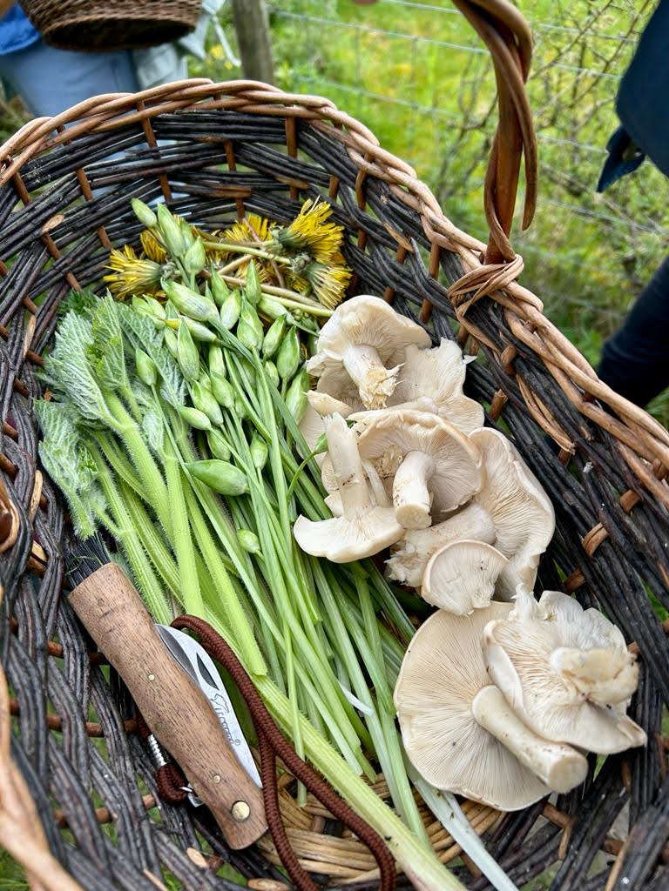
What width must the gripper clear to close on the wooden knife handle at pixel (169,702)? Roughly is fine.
23 millimetres
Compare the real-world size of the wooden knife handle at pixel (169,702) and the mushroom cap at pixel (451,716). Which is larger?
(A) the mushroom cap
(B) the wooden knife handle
(B)
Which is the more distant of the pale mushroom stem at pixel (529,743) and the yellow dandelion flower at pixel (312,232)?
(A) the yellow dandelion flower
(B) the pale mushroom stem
(A)
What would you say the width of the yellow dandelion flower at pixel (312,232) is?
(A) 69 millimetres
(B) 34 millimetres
(B)
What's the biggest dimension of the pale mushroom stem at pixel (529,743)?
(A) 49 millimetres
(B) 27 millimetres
(A)
